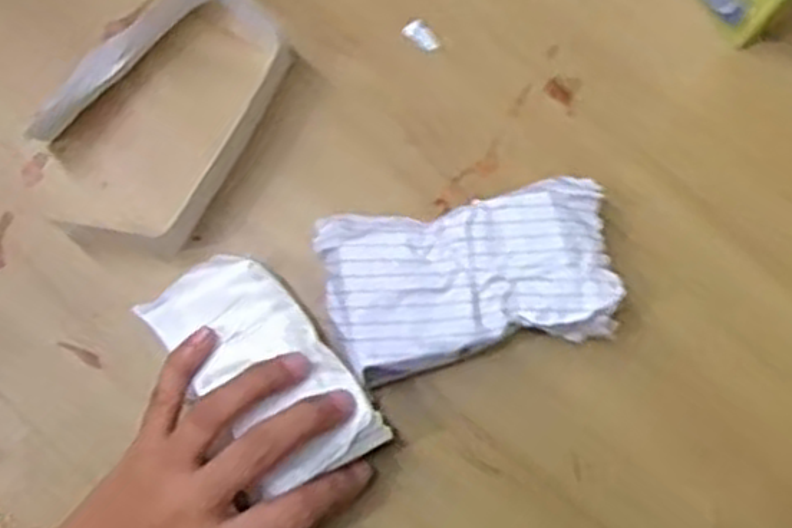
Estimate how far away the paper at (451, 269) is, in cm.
43.3
